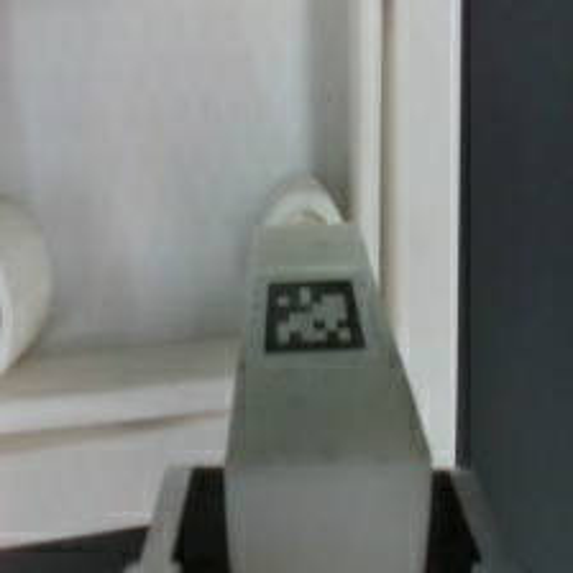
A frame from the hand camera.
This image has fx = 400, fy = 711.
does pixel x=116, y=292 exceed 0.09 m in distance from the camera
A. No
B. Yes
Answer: B. Yes
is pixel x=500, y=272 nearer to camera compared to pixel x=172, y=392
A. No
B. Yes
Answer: A. No
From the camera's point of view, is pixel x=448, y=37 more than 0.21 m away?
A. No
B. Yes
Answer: A. No
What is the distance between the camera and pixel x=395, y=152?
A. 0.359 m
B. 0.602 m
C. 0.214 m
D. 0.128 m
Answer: D. 0.128 m
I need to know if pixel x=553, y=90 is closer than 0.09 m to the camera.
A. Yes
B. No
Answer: B. No
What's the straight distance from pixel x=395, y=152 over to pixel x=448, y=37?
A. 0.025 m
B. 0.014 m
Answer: A. 0.025 m
